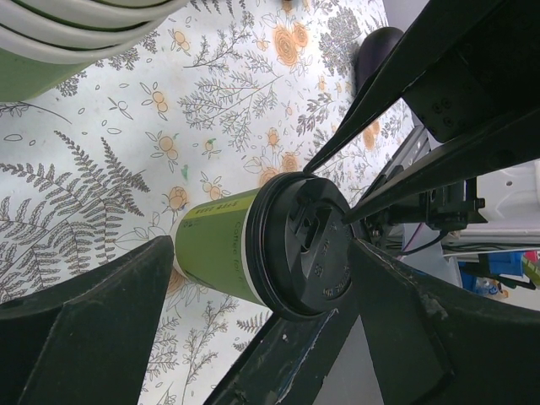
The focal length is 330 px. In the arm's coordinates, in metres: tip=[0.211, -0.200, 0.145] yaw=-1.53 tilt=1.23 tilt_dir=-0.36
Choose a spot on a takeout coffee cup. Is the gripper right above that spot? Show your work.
Takeout coffee cup: at (268, 245)
Going straight down, the gripper lands at: (127, 251)
Gap right in the picture: about 0.019 m
Gap up in the picture: about 0.001 m
Picture right, in the arm's axes = (cos(yaw), sin(yaw)) = (cos(-1.53), sin(-1.53)) = (0.041, -0.999)
Picture up, in the arm's axes = (-sin(yaw), cos(yaw)) = (0.999, 0.041)
Move = gap right * picture right + gap up * picture up = 0.019 * (0.041, -0.999) + 0.001 * (0.999, 0.041) = (0.002, -0.019) m
Goal = tip + move = (0.211, -0.200) + (0.002, -0.019) = (0.213, -0.219) m
Length of the move = sqrt(0.002^2 + (-0.019)^2) = 0.019 m
Lined up (within 0.02 m)? 0.019 < 0.02, so yes
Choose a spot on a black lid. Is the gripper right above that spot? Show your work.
Black lid: at (299, 208)
Going straight down, the gripper lands at: (127, 251)
Gap right in the picture: about 0.032 m
Gap up in the picture: about 0.021 m
Picture right, in the arm's axes = (cos(yaw), sin(yaw)) = (cos(-1.53), sin(-1.53)) = (0.041, -0.999)
Picture up, in the arm's axes = (-sin(yaw), cos(yaw)) = (0.999, 0.041)
Move = gap right * picture right + gap up * picture up = 0.032 * (0.041, -0.999) + 0.021 * (0.999, 0.041) = (0.022, -0.031) m
Goal = tip + move = (0.211, -0.200) + (0.022, -0.031) = (0.233, -0.231) m
Length of the move = sqrt(0.022^2 + (-0.031)^2) = 0.038 m
Lined up (within 0.02 m)? 0.038 >= 0.02, so no
